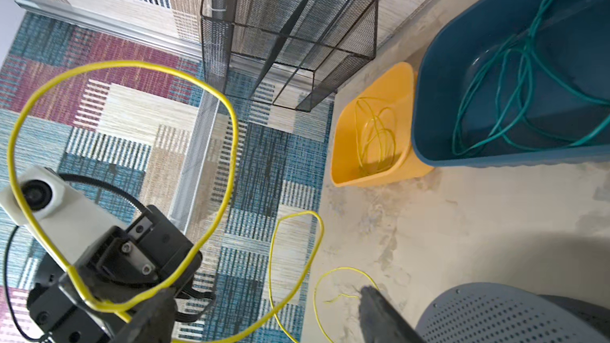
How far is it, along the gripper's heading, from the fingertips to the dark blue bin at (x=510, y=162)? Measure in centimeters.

Around 13.0 cm

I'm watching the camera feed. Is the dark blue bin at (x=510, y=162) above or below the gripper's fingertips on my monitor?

Above

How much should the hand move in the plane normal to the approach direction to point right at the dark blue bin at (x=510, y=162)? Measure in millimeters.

Right 203 mm, down 21 mm

